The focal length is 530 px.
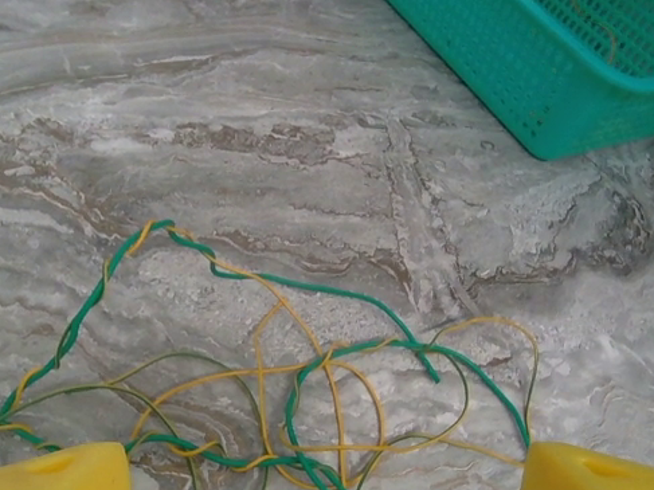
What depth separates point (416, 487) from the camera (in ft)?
0.84

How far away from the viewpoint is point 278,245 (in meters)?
0.33

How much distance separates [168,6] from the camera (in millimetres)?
472

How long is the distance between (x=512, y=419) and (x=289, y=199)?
195 millimetres

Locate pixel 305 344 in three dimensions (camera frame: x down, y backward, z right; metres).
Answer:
(0.055, -0.291, -0.012)

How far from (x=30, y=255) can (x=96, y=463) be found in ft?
0.79

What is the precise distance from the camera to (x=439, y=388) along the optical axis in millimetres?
294

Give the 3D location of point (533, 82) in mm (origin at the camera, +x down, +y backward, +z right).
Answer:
(-128, -425, 163)

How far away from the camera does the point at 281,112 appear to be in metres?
0.42

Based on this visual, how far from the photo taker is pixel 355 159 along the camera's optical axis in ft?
1.32

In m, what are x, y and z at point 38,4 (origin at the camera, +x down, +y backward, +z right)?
(-0.193, -0.428, -0.233)

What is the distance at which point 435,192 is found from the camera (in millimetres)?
401

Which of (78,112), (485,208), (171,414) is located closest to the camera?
(171,414)

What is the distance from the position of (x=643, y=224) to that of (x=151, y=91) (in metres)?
0.41

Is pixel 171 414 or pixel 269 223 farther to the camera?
pixel 269 223

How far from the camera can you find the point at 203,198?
34.1 centimetres

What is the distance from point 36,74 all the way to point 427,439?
0.36 metres

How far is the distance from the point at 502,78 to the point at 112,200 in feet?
1.09

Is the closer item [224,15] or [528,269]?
[528,269]

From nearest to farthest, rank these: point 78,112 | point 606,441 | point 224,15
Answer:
point 606,441 < point 78,112 < point 224,15

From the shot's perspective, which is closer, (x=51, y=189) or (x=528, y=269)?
(x=51, y=189)

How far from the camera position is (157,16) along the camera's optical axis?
18.06 inches

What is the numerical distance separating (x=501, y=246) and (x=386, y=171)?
0.10 meters
